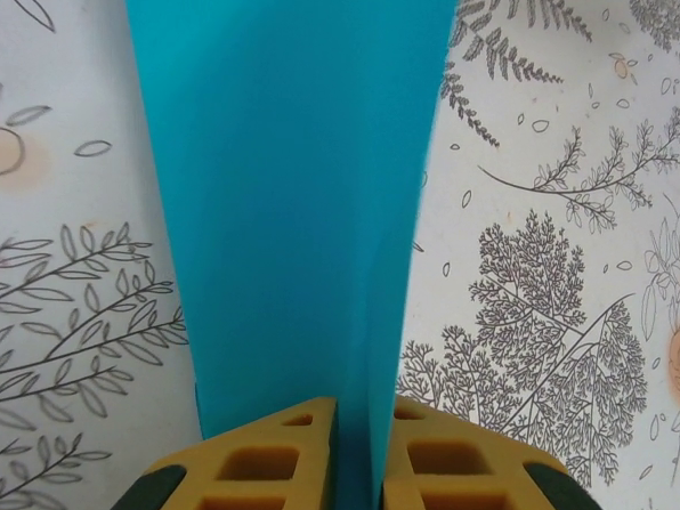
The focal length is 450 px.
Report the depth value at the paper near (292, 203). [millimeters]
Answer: About 89 mm from the camera.
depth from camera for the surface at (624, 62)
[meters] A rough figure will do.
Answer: Looks like 0.17 m.
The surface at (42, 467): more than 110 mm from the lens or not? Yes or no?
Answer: no
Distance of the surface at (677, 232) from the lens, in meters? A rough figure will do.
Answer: I'd say 0.18 m.
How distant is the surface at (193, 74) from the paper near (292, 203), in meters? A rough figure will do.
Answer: Estimated: 0.03 m.
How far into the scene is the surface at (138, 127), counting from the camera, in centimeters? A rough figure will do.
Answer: Somewhere near 9 cm.
